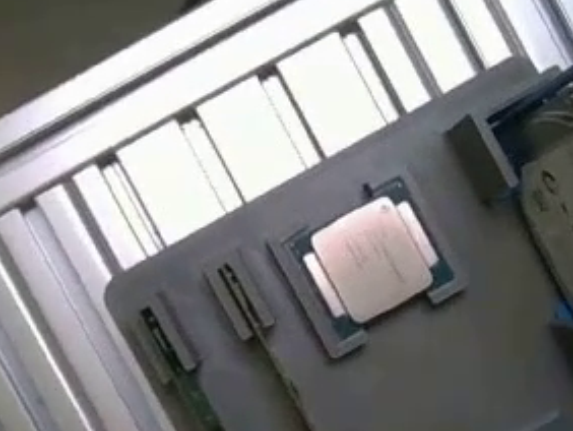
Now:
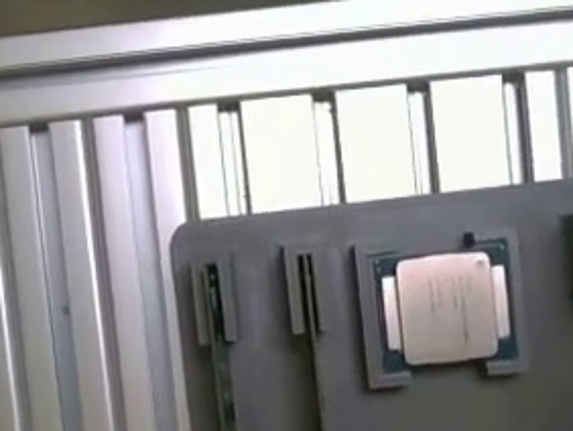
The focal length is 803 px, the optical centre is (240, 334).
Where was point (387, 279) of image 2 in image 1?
[307, 256]
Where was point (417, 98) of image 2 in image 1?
[272, 82]
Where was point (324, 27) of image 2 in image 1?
[162, 55]
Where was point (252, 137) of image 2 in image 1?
[139, 178]
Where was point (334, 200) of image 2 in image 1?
[234, 204]
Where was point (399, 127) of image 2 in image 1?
[265, 114]
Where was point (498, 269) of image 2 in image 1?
[404, 205]
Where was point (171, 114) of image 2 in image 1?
[59, 189]
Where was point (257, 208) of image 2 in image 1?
[169, 240]
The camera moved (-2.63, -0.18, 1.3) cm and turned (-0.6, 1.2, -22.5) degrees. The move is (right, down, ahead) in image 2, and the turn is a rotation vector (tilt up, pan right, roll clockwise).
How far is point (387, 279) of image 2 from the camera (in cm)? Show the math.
In image 1: (307, 256)
Lens distortion: small
Corrected for the turn = (307, 256) rotated by (0.6, -1.2, 22.5) degrees = (317, 276)
Disparity in x = 317 - 387 = -70 px
Pixels from centre = 317 - 240 = 77 px
Depth = (focal length * move right - pixels from centre * move ahead) / disparity = (803 * (-2.63) - 77 * 1.3) / (-70) = (-2111.89 - 100.1) / (-70) = -2211.99 / (-70) = 31.6 cm
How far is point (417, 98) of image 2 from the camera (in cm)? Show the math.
In image 1: (272, 82)
Lens distortion: small
Corrected for the turn = (272, 82) rotated by (0.6, -1.2, 22.5) degrees = (351, 102)
Disparity in x = 351 - 417 = -66 px
Pixels from centre = 351 - 240 = 111 px
Depth = (focal length * move right - pixels from centre * move ahead) / disparity = (803 * (-2.63) - 111 * 1.3) / (-66) = (-2111.89 - 144.3) / (-66) = -2256.19 / (-66) = 34.2 cm
